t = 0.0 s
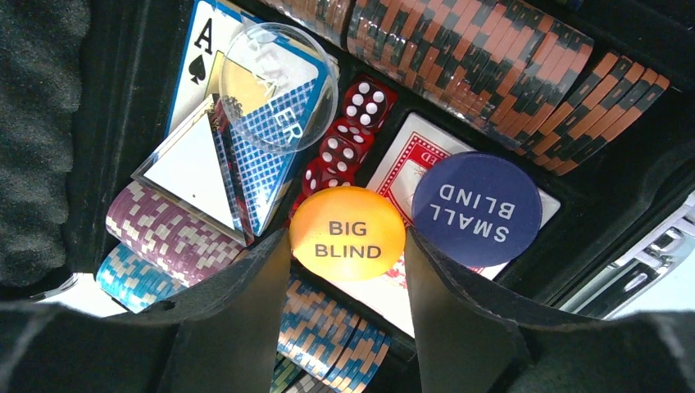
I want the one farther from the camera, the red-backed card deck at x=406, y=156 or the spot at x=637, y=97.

The red-backed card deck at x=406, y=156.

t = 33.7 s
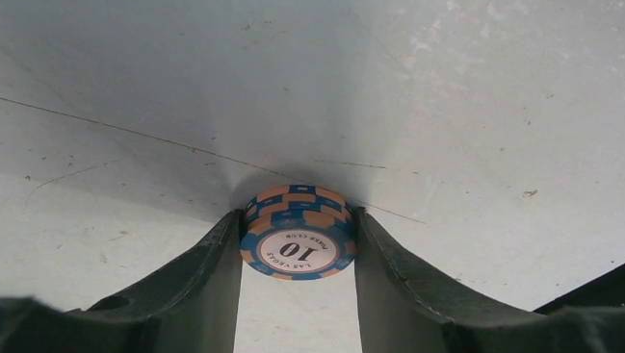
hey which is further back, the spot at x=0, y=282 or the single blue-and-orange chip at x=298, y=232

The spot at x=0, y=282.

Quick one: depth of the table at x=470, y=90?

0.110 metres.

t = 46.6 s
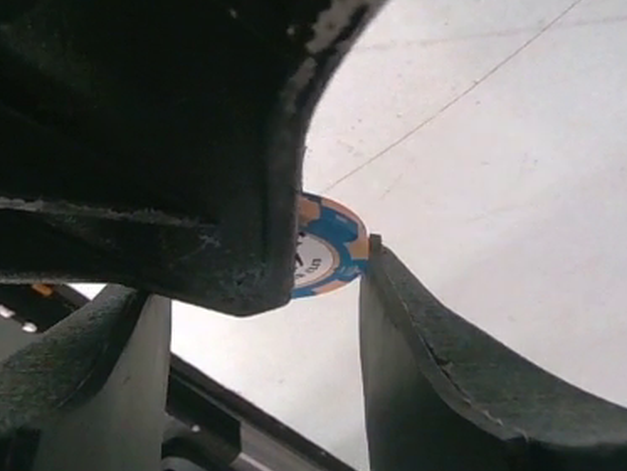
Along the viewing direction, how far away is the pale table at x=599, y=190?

0.292 metres.

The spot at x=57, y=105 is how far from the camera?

0.070 metres.

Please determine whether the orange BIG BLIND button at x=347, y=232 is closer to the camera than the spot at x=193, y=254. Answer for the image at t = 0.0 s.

Yep.

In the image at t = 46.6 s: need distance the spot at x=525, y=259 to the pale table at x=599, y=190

0.042 metres.

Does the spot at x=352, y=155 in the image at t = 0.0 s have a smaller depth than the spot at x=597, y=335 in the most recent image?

Yep.

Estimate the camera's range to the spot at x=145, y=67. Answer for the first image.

0.150 metres.

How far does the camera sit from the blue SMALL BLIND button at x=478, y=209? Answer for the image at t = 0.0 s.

0.130 metres.

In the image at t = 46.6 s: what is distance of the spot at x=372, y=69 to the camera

0.249 metres.

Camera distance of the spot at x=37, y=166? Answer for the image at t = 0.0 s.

0.169 metres.

